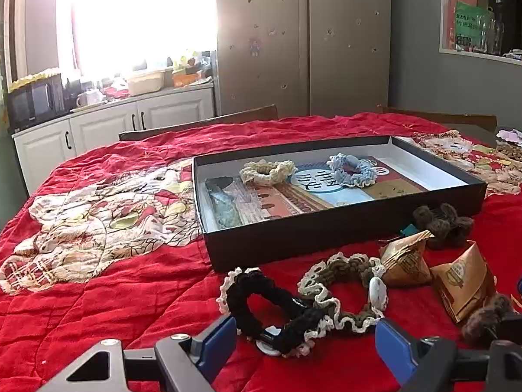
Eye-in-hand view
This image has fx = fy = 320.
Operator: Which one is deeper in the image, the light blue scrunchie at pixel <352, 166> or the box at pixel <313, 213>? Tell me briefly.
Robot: Probably the light blue scrunchie.
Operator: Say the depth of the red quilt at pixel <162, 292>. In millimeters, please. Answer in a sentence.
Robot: The red quilt at pixel <162, 292> sits about 244 mm away.
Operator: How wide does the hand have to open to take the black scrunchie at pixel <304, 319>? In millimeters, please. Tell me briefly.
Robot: 39 mm
